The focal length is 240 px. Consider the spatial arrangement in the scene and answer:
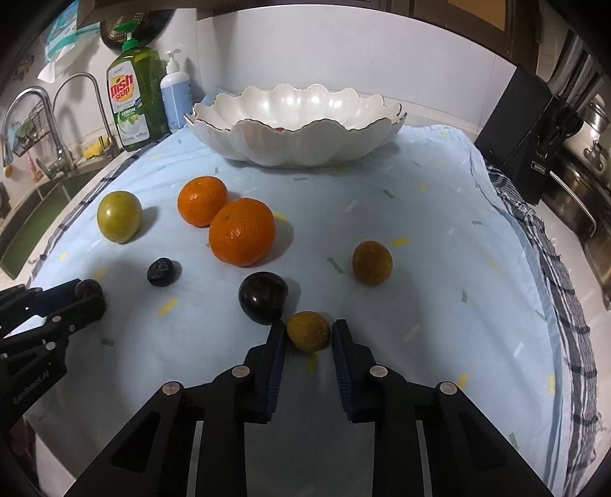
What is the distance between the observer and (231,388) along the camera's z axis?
67 millimetres

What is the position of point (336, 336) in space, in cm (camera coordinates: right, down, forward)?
(1.3, 3.4, 10.6)

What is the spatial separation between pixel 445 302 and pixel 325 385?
0.10 m

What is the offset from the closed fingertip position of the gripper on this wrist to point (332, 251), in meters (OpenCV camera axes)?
(0.015, -0.045, 0.037)

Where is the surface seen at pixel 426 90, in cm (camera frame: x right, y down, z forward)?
(22.8, -33.4, 32.3)

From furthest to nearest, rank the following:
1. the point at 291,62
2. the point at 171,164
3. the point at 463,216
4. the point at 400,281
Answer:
the point at 291,62, the point at 171,164, the point at 463,216, the point at 400,281

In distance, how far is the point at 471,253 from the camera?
0.17 meters

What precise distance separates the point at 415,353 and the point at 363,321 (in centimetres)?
3.7

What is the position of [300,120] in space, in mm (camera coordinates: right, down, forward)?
(-14, -241, 346)

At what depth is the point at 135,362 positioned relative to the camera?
10.6 cm

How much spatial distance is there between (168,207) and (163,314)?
125mm

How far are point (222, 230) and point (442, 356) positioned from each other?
0.15m

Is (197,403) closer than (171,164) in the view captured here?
Yes

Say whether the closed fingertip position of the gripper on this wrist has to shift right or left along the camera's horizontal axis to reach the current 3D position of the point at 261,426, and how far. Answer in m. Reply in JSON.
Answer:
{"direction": "left", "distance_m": 0.024}

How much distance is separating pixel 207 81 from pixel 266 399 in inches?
21.10

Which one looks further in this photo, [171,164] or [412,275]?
[171,164]

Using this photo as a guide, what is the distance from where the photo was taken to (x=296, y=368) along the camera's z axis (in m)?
0.11

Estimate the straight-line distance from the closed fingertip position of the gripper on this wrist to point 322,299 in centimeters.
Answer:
2.0

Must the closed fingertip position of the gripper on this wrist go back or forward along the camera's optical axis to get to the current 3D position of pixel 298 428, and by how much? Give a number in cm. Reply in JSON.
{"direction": "back", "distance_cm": 3.7}

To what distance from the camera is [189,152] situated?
0.933 ft

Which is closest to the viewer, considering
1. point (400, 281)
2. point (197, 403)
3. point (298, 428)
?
point (197, 403)

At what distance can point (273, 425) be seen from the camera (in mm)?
93

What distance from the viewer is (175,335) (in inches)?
4.75

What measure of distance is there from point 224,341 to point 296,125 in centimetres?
34.3

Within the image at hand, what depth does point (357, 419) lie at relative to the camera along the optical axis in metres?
0.07

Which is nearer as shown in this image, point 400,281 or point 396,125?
point 400,281

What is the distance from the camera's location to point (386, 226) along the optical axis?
7.31 inches
